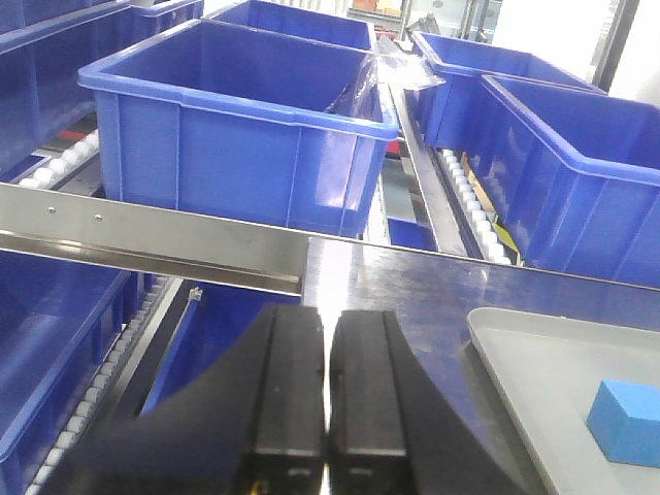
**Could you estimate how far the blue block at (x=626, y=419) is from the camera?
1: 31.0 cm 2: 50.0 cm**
1: 31.0 cm

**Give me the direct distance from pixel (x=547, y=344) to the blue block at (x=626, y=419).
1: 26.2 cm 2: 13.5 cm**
2: 13.5 cm

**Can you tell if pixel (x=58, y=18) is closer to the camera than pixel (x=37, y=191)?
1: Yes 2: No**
2: No

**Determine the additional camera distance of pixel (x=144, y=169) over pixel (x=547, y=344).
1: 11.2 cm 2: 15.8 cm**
2: 15.8 cm

